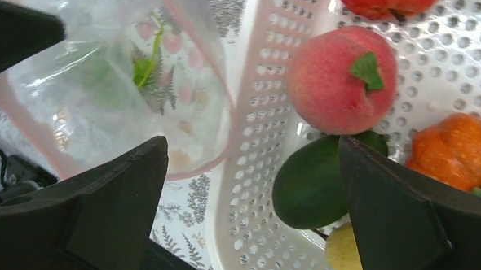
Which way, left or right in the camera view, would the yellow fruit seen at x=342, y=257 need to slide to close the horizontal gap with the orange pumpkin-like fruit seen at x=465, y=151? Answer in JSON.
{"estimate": "right"}

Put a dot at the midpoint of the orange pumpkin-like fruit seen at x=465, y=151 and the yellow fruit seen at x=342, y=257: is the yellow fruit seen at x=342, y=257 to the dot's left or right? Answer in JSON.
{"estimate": "left"}

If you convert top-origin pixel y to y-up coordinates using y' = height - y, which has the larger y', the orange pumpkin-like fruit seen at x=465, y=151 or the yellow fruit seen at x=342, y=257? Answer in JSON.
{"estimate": "the orange pumpkin-like fruit"}

